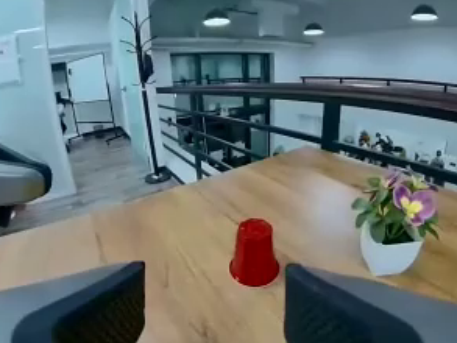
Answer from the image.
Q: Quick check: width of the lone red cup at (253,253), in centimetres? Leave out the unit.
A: 5.4
